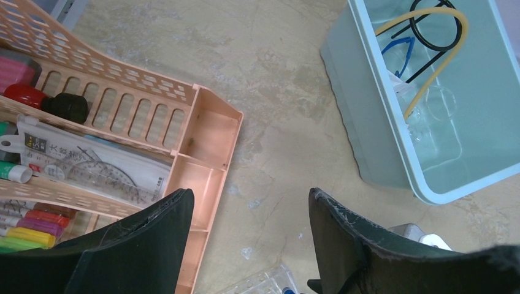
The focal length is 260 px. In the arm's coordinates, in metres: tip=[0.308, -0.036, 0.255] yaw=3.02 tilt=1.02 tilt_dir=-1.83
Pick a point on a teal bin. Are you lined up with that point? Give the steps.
Teal bin: pixel (444, 156)
Spot straight below the gripper: (222, 195)
Offset right in the image ≈ 0.379 m
Offset up in the image ≈ 0.067 m
Image right, in the arm's axes = (cos(yaw), sin(yaw)) = (cos(3.02), sin(3.02)) = (-0.993, 0.121)
Image up, in the arm's axes = (-sin(yaw), cos(yaw)) = (-0.121, -0.993)
Move = offset right * image right + offset up * image up = 0.379 * (-0.993, 0.121) + 0.067 * (-0.121, -0.993) = (-0.384, -0.021) m
Target = tip + move = (0.308, -0.036) + (-0.384, -0.021) = (-0.076, -0.057) m
Distance to move = sqrt((-0.384)^2 + (-0.021)^2) = 0.385 m
Lined up (within 0.02 m)? 0.385 >= 0.02, so no
